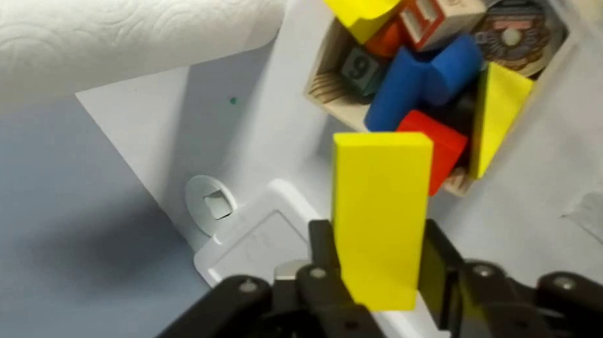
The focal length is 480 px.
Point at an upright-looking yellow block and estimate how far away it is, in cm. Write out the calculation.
Pixel: (506, 86)
Edge pixels: (470, 157), (513, 71)
Span in pixels = sqrt((513 - 470)^2 + (157 - 71)^2) = 96 px
Real span: about 5.4 cm
Distance = focal length * real span / span in pixels = 480 * 5.4 / 96 = 27.0 cm
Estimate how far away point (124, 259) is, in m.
0.546
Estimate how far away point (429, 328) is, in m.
0.440
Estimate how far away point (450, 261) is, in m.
0.136
